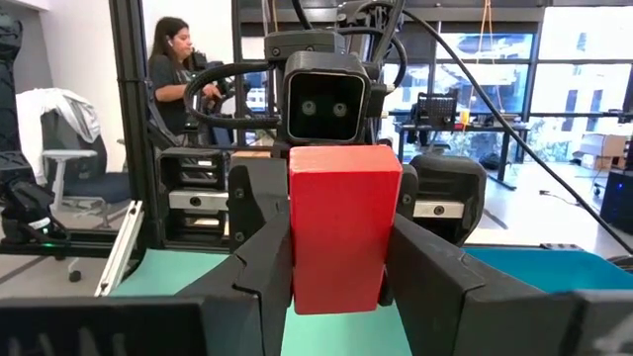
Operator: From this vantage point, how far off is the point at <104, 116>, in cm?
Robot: 248.6 centimetres.
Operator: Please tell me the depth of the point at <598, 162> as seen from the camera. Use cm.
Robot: 375.0 centimetres.
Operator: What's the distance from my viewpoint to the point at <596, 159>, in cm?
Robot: 377.7 centimetres.
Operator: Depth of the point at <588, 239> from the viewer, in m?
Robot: 2.415 metres.
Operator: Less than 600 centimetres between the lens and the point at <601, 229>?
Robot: Yes.
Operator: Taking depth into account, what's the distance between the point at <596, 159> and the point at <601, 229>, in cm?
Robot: 169.0 centimetres.
